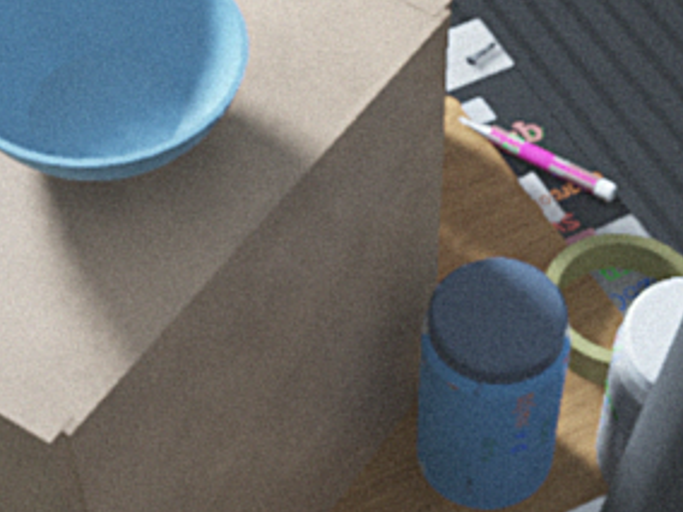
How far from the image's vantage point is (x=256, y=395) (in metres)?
0.804

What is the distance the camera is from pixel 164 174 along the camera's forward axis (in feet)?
2.422

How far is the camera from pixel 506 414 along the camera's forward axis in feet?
2.923

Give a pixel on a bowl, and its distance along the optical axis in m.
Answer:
(94, 61), 0.770 m

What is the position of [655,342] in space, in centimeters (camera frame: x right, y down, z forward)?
(15.3, 4.2, 89.2)

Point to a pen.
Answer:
[544,159]

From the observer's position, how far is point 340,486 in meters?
0.968

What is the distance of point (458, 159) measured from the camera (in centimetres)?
111.8

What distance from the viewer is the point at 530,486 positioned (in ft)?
3.152

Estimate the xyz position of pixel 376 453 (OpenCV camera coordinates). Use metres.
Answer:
(0.019, 0.106, 0.994)

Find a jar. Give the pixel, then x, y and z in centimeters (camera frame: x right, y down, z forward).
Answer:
(491, 383), at (7.1, 6.1, 87.4)

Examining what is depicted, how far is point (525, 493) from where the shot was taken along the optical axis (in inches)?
37.94

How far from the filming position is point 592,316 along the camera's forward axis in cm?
104.7
